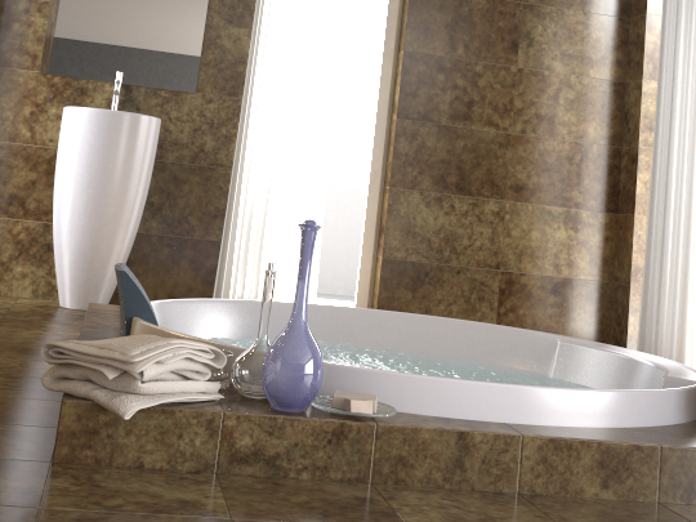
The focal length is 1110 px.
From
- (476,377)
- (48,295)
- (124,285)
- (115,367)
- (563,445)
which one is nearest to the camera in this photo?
(115,367)

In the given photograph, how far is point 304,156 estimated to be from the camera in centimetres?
571

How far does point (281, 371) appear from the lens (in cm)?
254

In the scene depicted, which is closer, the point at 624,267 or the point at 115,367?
the point at 115,367

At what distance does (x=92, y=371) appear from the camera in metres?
2.47

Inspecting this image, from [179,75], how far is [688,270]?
2.61 metres

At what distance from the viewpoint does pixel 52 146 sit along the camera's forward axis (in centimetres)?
549

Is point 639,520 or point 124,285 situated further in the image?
point 124,285

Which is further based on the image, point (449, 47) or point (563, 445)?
point (449, 47)

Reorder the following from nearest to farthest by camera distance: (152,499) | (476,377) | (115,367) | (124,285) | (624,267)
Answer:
(152,499) < (115,367) < (124,285) < (476,377) < (624,267)

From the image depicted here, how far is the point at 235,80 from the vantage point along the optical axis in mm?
5637

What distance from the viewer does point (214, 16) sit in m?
5.59

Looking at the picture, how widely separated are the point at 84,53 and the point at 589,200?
9.04 feet

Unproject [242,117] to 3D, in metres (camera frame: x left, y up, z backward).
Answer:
(0.53, 0.71, -5.61)

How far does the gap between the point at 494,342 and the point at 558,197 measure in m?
1.86

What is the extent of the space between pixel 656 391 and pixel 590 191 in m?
3.20

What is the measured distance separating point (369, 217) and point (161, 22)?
4.83 ft

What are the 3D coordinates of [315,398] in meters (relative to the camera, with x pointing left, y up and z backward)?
(0.07, -0.30, -2.66)

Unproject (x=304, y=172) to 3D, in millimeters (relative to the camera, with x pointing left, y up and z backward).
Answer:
(219, 445, -5708)

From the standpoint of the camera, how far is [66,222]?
16.9ft

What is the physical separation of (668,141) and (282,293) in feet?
6.68

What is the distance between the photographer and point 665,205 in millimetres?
5447

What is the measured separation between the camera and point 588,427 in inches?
112
